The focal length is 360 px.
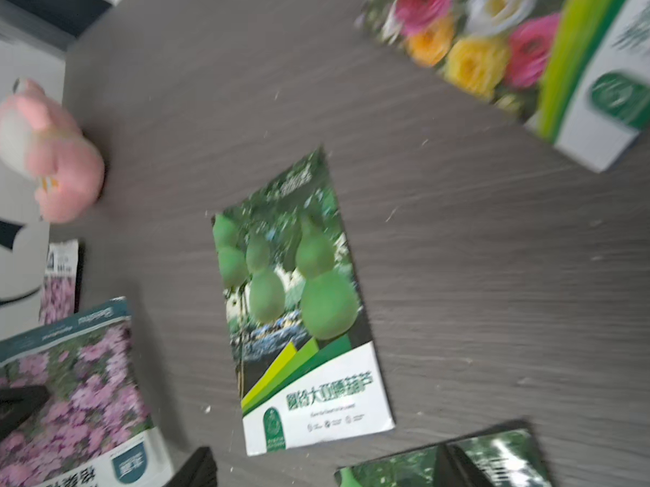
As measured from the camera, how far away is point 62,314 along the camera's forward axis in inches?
19.26

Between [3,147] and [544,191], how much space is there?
1.911 ft

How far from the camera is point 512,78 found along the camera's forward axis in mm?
178

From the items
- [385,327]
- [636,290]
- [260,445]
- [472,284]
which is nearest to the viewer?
[636,290]

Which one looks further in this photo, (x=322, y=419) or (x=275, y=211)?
(x=275, y=211)

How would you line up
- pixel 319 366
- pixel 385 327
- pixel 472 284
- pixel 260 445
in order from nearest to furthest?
pixel 472 284 < pixel 385 327 < pixel 319 366 < pixel 260 445

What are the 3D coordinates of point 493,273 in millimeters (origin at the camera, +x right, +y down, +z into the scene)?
(82, 14, 176)

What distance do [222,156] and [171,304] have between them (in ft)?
0.46

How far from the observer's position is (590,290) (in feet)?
0.49

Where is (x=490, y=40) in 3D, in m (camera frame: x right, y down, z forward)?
(0.085, -0.097, 0.187)

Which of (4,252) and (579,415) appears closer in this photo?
(579,415)

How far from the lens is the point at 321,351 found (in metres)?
0.23

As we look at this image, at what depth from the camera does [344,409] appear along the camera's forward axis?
0.710ft

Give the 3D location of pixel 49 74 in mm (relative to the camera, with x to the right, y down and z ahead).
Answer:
(-458, -262, 627)

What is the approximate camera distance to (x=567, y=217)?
0.522ft

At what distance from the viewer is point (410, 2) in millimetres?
221

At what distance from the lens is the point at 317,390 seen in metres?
0.23

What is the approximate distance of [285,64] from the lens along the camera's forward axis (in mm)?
290

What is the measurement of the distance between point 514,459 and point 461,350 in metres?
0.05

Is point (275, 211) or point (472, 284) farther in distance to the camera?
point (275, 211)

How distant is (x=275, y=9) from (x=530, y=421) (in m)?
0.32

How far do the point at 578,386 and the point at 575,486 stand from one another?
0.124ft

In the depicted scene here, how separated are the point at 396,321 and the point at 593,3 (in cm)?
16.6
